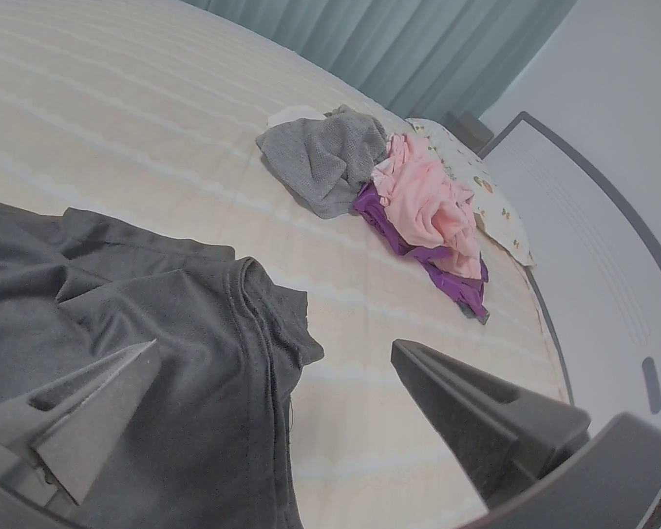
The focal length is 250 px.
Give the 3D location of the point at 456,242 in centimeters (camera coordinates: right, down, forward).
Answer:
(17.0, -2.6, 33.2)

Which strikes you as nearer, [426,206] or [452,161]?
[426,206]

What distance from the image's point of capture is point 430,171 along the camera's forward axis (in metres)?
0.307

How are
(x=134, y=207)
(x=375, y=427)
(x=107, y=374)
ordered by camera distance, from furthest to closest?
(x=375, y=427)
(x=134, y=207)
(x=107, y=374)

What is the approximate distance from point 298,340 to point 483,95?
178.6 centimetres

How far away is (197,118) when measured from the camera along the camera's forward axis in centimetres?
26.6

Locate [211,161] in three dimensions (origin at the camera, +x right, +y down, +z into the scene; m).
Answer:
(-0.131, -0.113, 0.244)

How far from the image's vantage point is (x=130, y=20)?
1.003 feet

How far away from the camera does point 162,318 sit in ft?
0.452

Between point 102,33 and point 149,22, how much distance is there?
8.36 inches

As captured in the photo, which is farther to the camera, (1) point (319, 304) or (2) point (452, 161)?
(2) point (452, 161)

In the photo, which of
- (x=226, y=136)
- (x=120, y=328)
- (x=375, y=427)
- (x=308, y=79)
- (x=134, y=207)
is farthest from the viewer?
(x=308, y=79)

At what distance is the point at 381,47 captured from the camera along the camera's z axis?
1058 millimetres

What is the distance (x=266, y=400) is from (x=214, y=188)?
0.198m

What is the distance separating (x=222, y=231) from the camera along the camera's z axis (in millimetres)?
212

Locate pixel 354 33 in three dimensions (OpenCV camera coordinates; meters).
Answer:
(0.190, -1.177, 1.004)

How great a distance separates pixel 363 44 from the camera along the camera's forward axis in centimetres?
104.9

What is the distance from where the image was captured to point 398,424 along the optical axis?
0.739 feet

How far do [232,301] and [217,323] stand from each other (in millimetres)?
20

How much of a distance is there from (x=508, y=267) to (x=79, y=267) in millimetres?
950

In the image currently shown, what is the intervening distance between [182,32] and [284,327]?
0.745 meters

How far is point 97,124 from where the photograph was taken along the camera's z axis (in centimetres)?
16.8

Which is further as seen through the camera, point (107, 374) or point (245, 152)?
point (245, 152)
